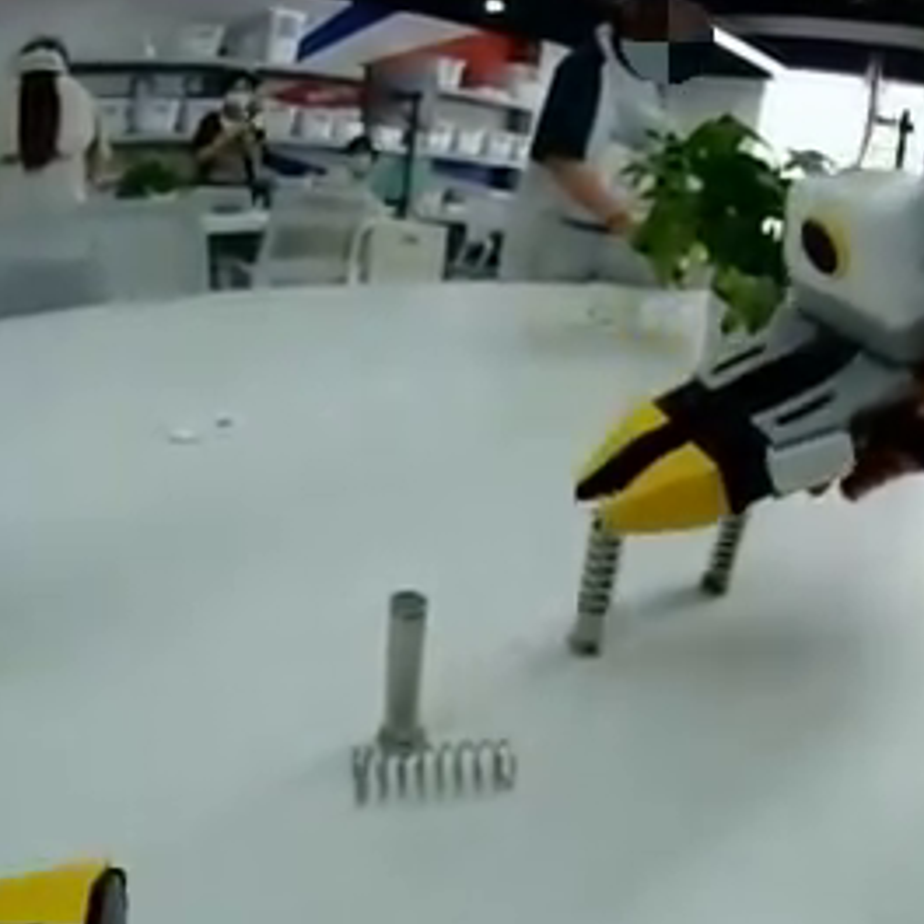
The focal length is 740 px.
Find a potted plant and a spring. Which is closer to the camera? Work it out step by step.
Potted plant: at (712, 183), depth ≈ 83.1 cm
Spring: at (442, 768), depth ≈ 23.8 cm
Compare the depths: 23.8 < 83.1
Closer: spring
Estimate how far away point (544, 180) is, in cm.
153.1
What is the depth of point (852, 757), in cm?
26.8
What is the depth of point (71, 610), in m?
0.273
